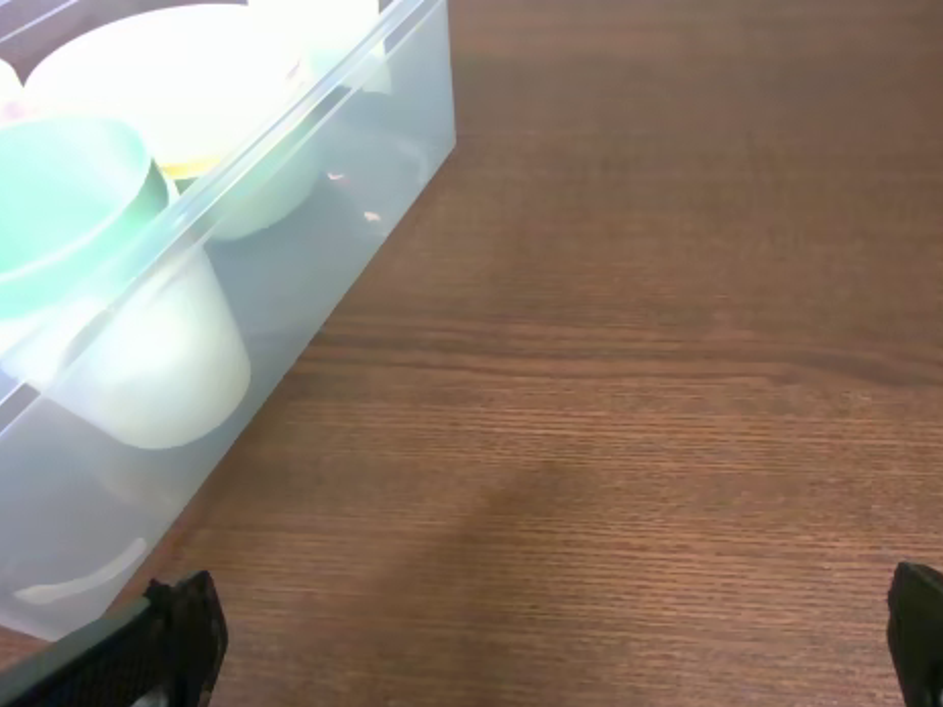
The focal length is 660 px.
Prompt: Estimate how far from the lens the container seen at [37, 502] is.
[A] 17.8 centimetres [B] 6.2 centimetres [C] 10.5 centimetres [D] 3.7 centimetres
Response: [A]

Prompt: does the gripper need to shift left to line up with the container seen at [37, 502]
[A] Yes [B] No
Response: [A]

